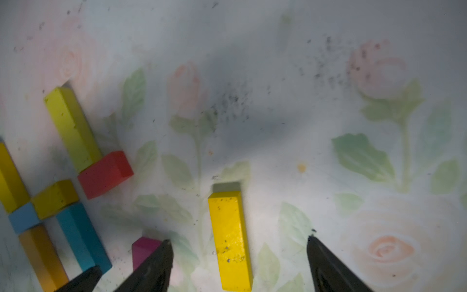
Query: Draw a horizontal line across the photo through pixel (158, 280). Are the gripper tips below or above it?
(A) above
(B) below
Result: A
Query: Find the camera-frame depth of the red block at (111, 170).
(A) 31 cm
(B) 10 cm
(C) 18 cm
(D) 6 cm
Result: C
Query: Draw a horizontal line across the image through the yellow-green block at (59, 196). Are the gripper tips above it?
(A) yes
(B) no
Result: B
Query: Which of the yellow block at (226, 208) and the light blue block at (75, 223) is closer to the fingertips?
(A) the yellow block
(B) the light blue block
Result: A
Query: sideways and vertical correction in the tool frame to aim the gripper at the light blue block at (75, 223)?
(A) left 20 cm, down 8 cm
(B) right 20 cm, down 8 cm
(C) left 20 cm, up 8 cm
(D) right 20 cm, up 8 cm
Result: A
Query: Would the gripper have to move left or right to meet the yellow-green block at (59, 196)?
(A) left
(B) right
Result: A
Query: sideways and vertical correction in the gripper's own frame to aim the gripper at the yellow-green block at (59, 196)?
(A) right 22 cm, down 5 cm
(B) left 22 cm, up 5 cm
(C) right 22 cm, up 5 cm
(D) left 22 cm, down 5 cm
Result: D
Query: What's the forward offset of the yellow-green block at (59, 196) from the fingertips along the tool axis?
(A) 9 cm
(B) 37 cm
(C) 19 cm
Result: A
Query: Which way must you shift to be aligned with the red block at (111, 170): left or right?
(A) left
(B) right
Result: A
